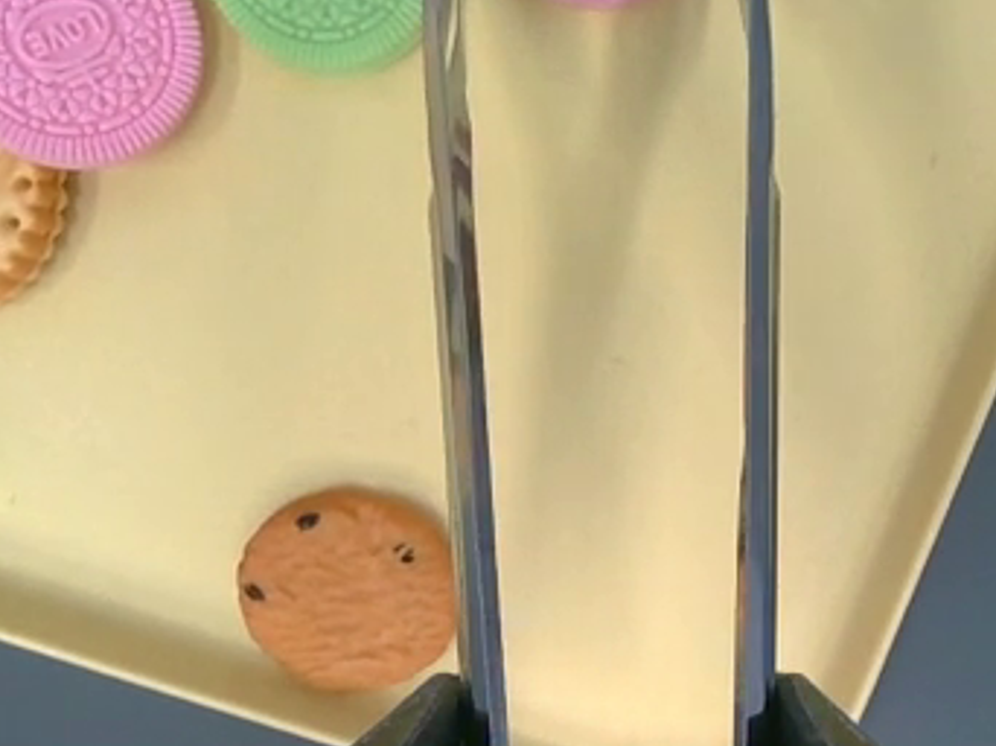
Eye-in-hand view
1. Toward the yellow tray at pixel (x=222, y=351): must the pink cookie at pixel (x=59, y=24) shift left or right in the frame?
right
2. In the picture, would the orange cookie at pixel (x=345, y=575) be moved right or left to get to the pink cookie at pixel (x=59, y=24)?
left
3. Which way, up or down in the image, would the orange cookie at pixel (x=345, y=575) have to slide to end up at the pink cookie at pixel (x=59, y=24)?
up
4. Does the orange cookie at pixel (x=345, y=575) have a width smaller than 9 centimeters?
Yes.
